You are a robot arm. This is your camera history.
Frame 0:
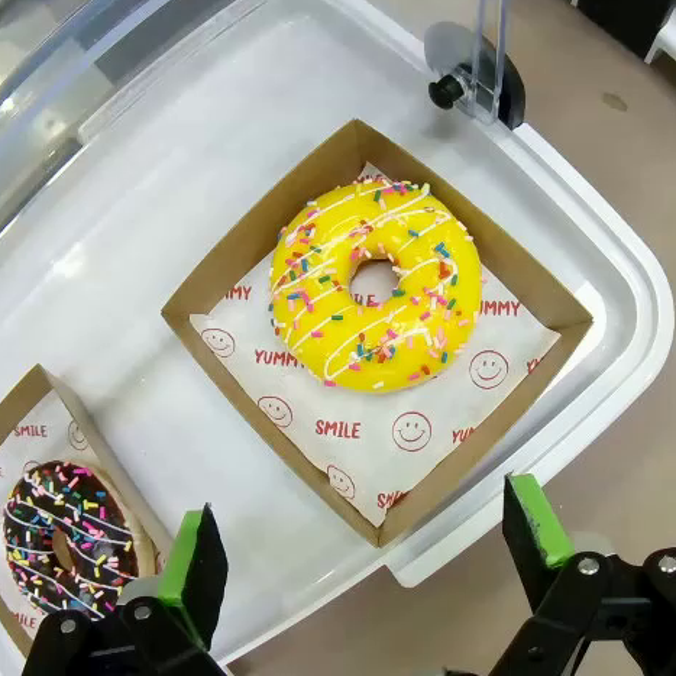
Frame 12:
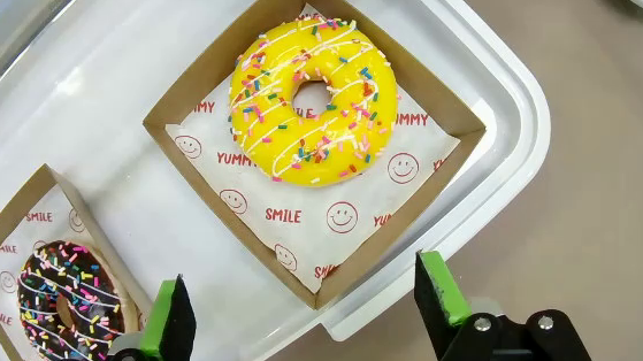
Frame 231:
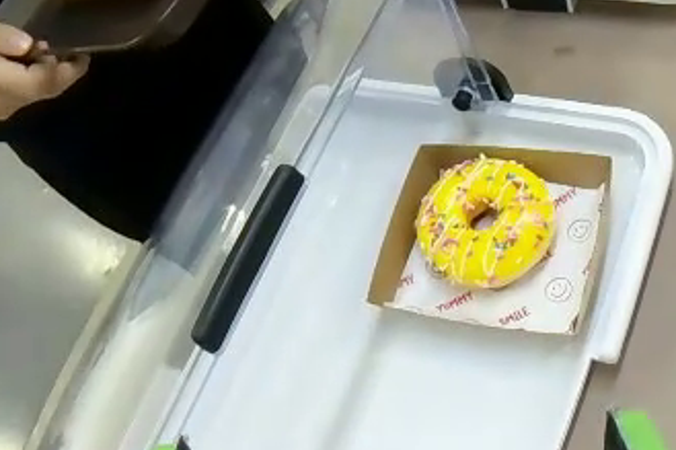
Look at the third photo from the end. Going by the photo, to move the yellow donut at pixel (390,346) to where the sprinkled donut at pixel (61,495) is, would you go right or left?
Left.

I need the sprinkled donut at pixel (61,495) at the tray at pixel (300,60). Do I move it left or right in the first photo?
Right.

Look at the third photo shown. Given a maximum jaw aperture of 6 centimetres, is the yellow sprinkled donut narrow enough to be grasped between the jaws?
No.

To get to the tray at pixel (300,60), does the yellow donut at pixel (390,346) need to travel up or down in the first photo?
Up.

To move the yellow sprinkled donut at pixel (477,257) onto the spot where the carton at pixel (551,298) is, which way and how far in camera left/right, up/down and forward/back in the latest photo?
4.9 centimetres to the right, then 2.7 centimetres down, then 0.1 centimetres back.

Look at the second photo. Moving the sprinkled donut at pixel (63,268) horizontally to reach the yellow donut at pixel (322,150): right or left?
Right.

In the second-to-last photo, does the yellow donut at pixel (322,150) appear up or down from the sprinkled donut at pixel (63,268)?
Up.

